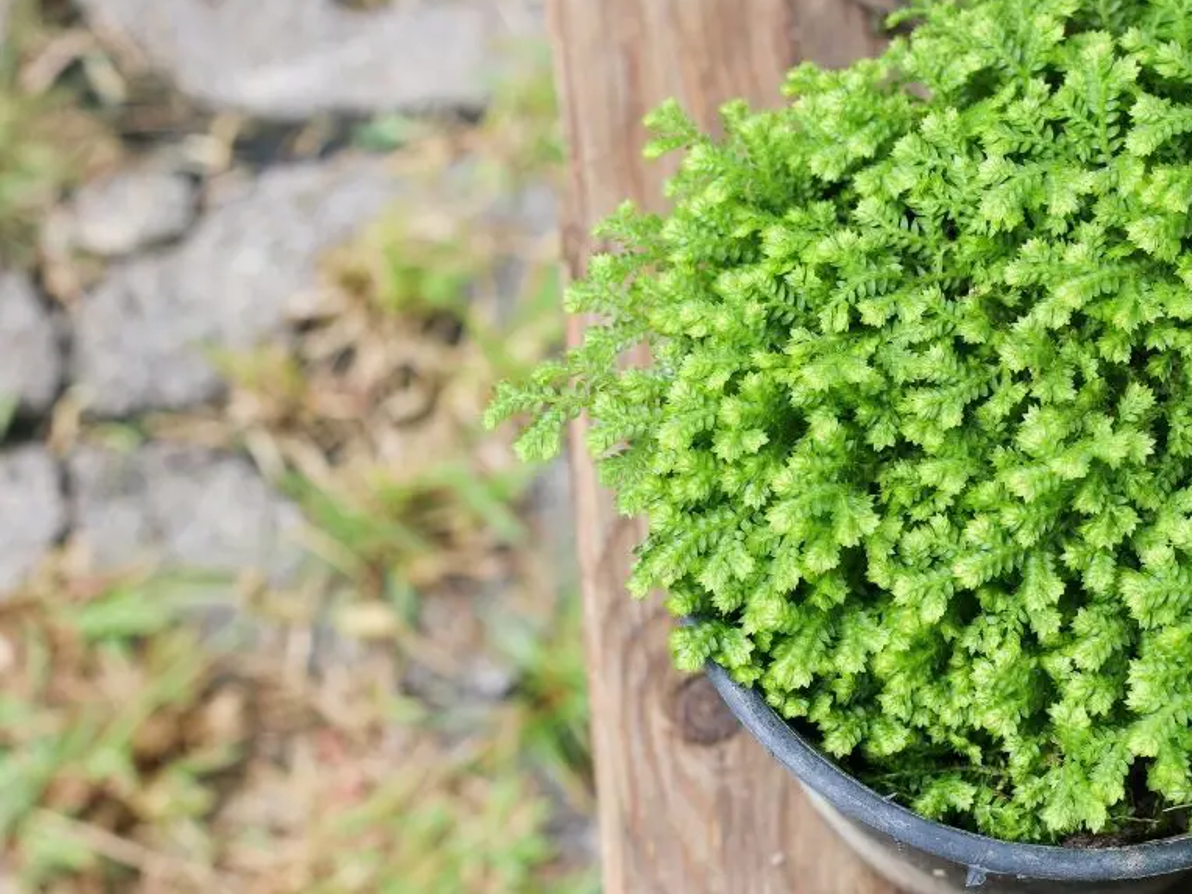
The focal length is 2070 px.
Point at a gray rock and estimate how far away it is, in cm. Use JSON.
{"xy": [219, 286], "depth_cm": 93.9}
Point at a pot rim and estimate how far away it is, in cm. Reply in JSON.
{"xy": [972, 841], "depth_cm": 54.8}
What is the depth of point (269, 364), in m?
0.913
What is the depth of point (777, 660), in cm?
55.4
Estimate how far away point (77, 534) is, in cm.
91.5
